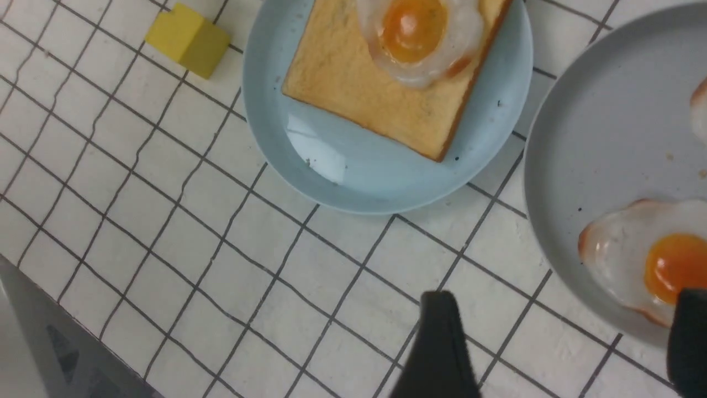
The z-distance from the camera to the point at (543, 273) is 29.6 cm.
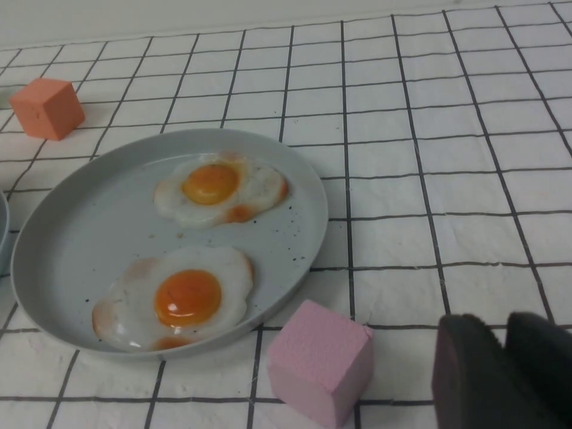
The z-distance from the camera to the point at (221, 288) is 29.3 cm.
